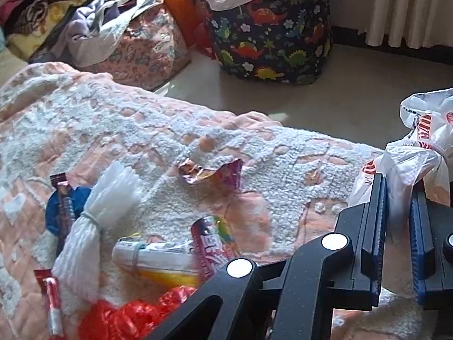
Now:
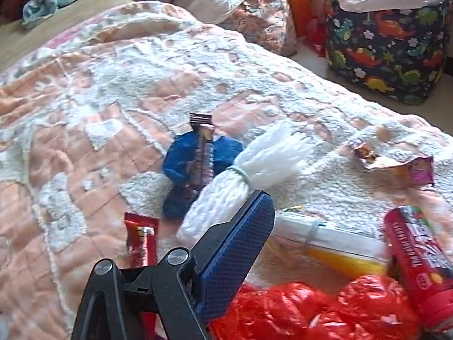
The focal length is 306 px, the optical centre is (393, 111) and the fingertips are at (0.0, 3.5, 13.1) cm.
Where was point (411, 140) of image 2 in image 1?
[233, 143]
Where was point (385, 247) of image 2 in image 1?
[195, 259]
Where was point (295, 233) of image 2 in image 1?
[126, 259]
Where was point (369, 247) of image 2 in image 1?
[179, 262]
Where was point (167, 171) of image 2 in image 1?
[50, 229]
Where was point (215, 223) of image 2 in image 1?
[73, 264]
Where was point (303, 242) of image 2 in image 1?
[132, 265]
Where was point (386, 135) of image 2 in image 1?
[210, 144]
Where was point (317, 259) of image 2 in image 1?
[148, 278]
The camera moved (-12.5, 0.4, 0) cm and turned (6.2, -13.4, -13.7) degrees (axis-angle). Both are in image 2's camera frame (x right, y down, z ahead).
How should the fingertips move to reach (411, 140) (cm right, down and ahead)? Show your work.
Same point in image 1: (233, 143)
Lens distortion: too large to triangulate
Depth by eye ≈ 32.3 cm
Right of the camera = (x - centre x) × depth / focal length = (411 - 393) × 32.3 / 306 = 1.9 cm
Down from the camera = (y - centre y) × depth / focal length = (140 - 111) × 32.3 / 306 = 3.1 cm
From the fingertips = (right, down, depth) - fingertips = (1.9, 3.1, 32.3) - (0.0, 3.5, 13.1) = (1.9, -0.4, 19.2) cm
Would the fingertips close on that exact spot? no
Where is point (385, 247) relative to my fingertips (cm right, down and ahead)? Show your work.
Same point in image 1: (195, 259)
Lens distortion: too large to triangulate
Depth by eye ≈ 19.7 cm
Right of the camera ≈ -0.5 cm
Down from the camera ≈ 9.4 cm
From the fingertips = (right, down, depth) - fingertips = (-0.5, 9.4, 19.7) - (0.0, 3.5, 13.1) = (-0.5, 5.9, 6.6) cm
Would the fingertips close on that exact spot? no
